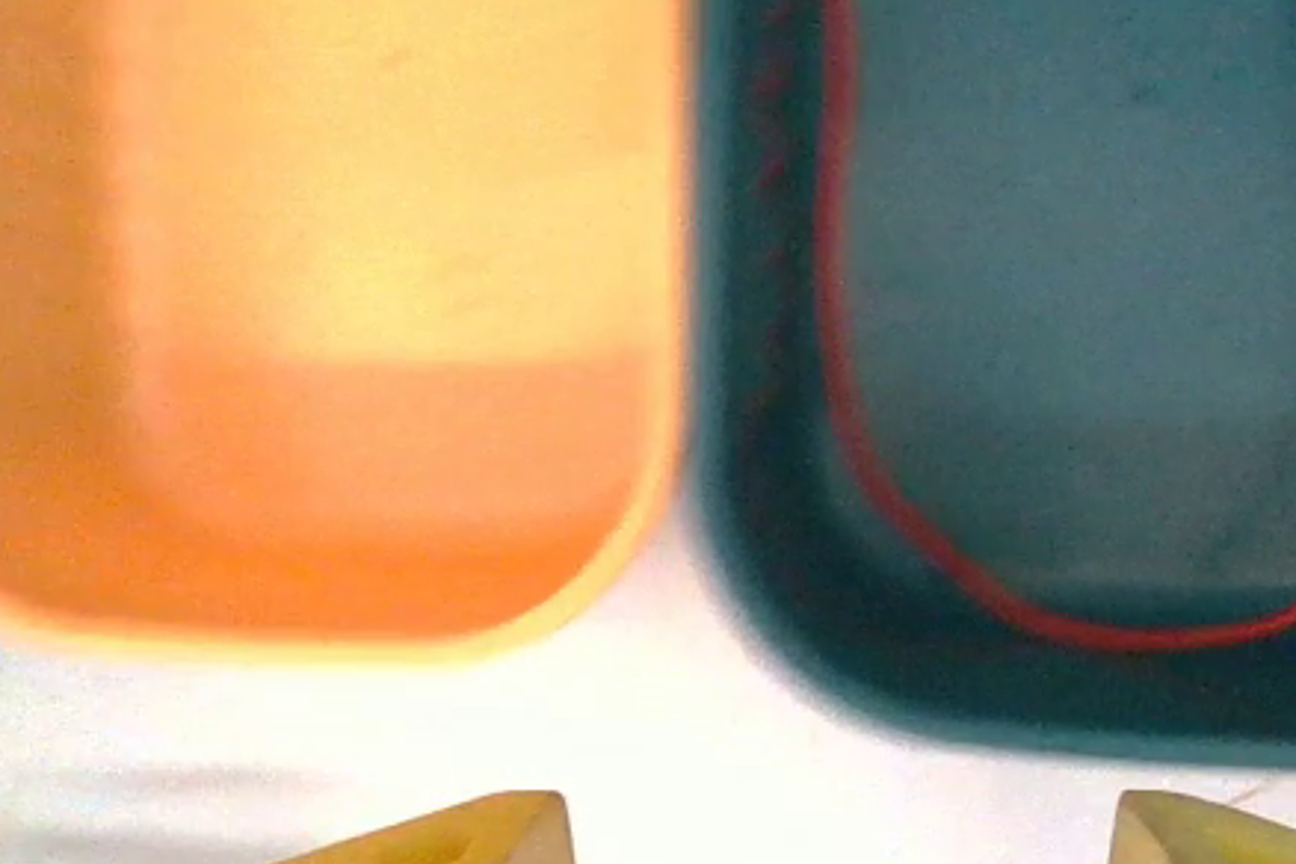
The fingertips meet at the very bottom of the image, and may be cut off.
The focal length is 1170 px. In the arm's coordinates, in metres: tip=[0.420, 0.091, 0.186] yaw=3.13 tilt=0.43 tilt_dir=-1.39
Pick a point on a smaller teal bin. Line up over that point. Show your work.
Smaller teal bin: pixel (1149, 288)
Going straight down, the gripper lands at: (904, 557)
Offset right in the picture: about 0.052 m
Offset up in the picture: about 0.059 m
Picture right, in the arm's axes = (cos(yaw), sin(yaw)) = (cos(3.13), sin(3.13)) = (-1.000, 0.012)
Picture up, in the arm's axes = (-sin(yaw), cos(yaw)) = (-0.012, -1.000)
Move = offset right * picture right + offset up * picture up = 0.052 * (-1.000, 0.012) + 0.059 * (-0.012, -1.000) = (-0.053, -0.058) m
Target = tip + move = (0.420, 0.091) + (-0.053, -0.058) = (0.367, 0.033) m
Length of the move = sqrt((-0.053)^2 + (-0.058)^2) = 0.079 m
Lined up to begin with (within 0.02 m)? 0.079 >= 0.02, so no
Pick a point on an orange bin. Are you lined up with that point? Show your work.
Orange bin: pixel (288, 66)
Going straight down, the gripper lands at: (904, 557)
Offset right in the picture: about -0.142 m
Offset up in the picture: about 0.111 m
Picture right, in the arm's axes = (cos(yaw), sin(yaw)) = (cos(3.13), sin(3.13)) = (-1.000, 0.012)
Picture up, in the arm's axes = (-sin(yaw), cos(yaw)) = (-0.012, -1.000)
Move = offset right * picture right + offset up * picture up = -0.142 * (-1.000, 0.012) + 0.111 * (-0.012, -1.000) = (0.141, -0.113) m
Target = tip + move = (0.420, 0.091) + (0.141, -0.113) = (0.561, -0.022) m
Length of the move = sqrt(0.141^2 + (-0.113)^2) = 0.181 m
Lined up (within 0.02 m)? 0.181 >= 0.02, so no
